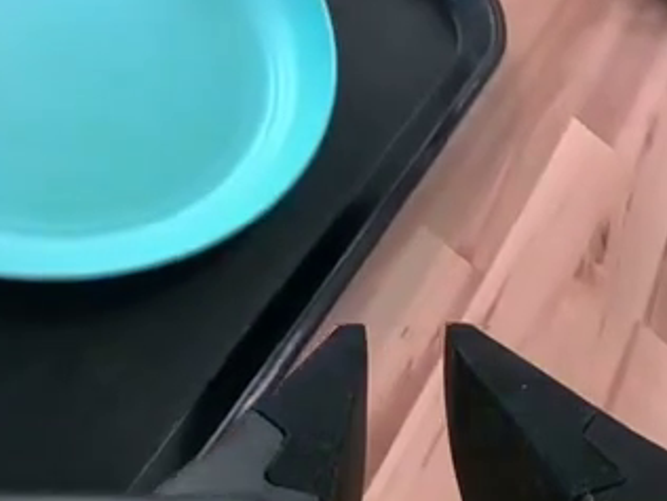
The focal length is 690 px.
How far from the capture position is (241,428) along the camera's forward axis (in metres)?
0.07

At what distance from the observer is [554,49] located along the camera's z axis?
1.507 feet

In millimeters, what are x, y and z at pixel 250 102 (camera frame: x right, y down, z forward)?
(-41, -74, 341)

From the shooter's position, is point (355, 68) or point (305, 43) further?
point (355, 68)

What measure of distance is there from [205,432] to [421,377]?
0.11 metres

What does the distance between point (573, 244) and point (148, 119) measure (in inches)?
9.65

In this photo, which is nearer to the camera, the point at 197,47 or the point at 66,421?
the point at 66,421

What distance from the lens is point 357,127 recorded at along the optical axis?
1.216ft

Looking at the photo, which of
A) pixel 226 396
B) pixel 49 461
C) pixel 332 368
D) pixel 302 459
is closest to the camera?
pixel 302 459

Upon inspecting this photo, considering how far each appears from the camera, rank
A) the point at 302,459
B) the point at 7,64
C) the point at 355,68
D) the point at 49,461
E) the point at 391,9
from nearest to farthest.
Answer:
the point at 302,459, the point at 49,461, the point at 7,64, the point at 355,68, the point at 391,9

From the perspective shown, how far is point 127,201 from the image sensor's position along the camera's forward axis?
0.30 meters

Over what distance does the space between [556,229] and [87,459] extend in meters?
0.28

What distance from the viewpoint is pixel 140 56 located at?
1.091ft

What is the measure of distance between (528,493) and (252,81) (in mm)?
304

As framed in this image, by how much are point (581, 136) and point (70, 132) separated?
0.31 meters

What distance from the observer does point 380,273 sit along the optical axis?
0.34m

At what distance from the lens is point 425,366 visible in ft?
1.09

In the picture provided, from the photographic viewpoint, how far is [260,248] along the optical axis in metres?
0.32

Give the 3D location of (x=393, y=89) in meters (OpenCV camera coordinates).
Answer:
(0.035, -0.092, 0.391)

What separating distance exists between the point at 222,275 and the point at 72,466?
99mm

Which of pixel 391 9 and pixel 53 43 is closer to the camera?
pixel 53 43

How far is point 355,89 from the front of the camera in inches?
14.96

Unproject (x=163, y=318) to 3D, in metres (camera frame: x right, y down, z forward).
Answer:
(-0.072, 0.029, 0.293)
